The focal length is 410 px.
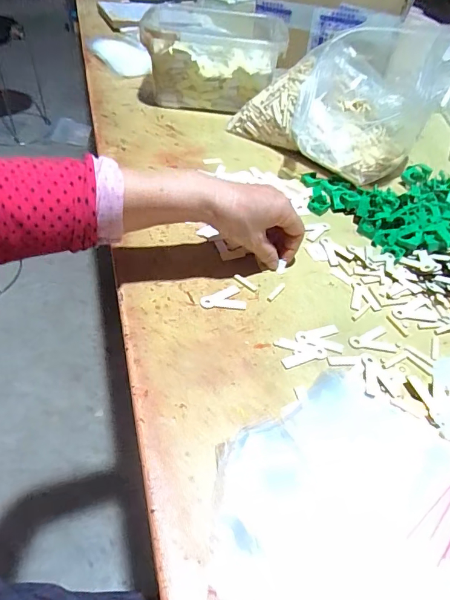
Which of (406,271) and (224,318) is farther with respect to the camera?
(406,271)

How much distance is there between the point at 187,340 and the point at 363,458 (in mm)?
178

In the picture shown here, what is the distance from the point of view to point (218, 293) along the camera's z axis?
424 mm

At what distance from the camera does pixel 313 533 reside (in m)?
0.274

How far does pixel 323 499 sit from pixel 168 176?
0.287 metres

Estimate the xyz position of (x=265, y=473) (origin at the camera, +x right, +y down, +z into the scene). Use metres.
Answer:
(0.030, 0.128, 0.299)

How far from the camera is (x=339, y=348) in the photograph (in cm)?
39.2

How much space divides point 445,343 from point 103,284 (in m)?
1.089

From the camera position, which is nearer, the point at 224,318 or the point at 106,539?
the point at 224,318

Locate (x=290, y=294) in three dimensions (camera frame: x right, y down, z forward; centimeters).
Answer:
(7.1, -0.6, 43.8)

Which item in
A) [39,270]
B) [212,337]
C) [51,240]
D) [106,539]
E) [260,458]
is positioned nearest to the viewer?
[260,458]

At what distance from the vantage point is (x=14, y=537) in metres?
0.858

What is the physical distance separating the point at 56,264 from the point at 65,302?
0.498 feet

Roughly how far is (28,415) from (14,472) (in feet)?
0.474

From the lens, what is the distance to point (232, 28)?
2.477 feet

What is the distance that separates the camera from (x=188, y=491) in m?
0.290

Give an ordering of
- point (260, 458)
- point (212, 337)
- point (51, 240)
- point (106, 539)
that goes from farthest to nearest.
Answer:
1. point (106, 539)
2. point (212, 337)
3. point (51, 240)
4. point (260, 458)

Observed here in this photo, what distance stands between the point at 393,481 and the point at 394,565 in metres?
0.055

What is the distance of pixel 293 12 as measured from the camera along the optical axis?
818mm

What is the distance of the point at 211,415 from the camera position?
0.334m

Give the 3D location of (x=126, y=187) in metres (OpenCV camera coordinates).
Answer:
(-0.085, -0.096, 0.348)

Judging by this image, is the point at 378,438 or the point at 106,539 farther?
the point at 106,539

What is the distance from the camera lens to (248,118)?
64.7cm
